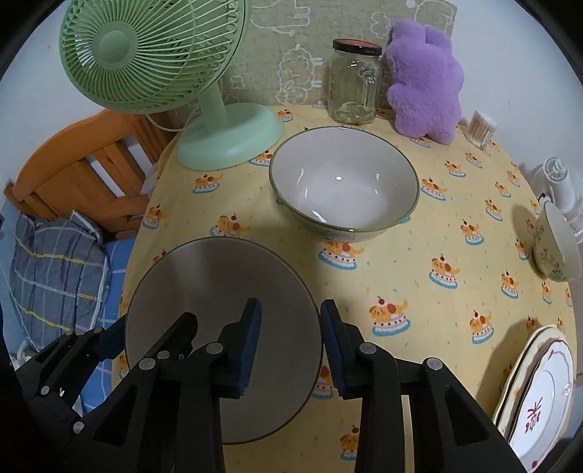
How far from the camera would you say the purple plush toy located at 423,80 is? 216 millimetres
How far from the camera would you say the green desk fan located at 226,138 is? 281 millimetres
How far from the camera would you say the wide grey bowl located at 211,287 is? 147 millimetres
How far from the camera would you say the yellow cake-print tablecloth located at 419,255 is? 203 millimetres
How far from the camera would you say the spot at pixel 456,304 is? 175 millimetres
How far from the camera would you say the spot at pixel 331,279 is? 198 millimetres
